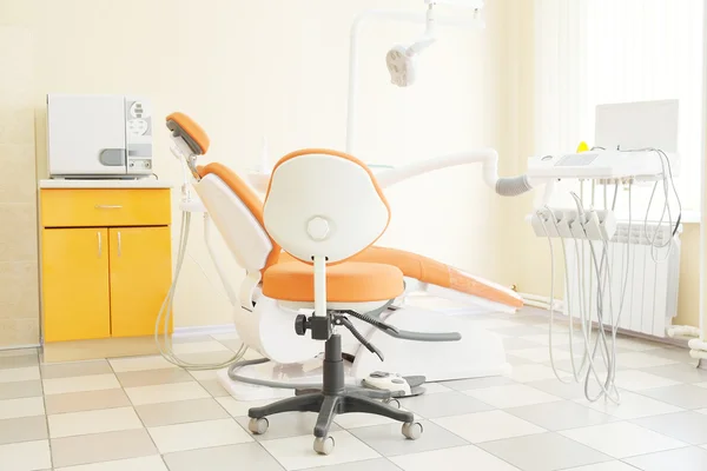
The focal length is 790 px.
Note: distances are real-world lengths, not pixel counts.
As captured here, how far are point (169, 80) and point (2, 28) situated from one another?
2.92 ft

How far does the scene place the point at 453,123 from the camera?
5.33 meters

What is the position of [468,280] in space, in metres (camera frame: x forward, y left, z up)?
(3.42, -0.50, -0.20)

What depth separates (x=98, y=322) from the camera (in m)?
3.94

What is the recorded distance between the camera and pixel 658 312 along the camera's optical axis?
419 cm

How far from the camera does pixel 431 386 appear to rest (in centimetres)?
336

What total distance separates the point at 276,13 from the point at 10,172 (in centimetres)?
179

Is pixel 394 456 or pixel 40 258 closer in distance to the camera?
pixel 394 456

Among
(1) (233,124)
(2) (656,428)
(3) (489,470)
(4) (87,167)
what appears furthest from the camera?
(1) (233,124)

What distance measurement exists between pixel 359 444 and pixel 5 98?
2.82 metres

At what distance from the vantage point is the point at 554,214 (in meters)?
3.14

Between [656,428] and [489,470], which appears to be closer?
[489,470]

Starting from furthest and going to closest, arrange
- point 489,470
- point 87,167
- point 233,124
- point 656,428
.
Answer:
point 233,124
point 87,167
point 656,428
point 489,470

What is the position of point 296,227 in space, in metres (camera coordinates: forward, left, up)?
(2.41, 0.17, 0.02)

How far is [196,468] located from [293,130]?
9.20 feet

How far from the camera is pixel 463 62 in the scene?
5359mm

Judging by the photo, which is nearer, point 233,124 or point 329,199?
point 329,199

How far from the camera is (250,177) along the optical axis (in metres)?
3.53

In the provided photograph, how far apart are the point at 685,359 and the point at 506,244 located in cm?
182

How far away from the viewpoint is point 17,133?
13.7ft

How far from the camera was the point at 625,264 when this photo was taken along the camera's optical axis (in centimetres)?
444

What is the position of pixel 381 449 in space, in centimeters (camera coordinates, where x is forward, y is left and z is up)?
(254, -9, -69)

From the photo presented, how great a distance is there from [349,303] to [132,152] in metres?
1.93
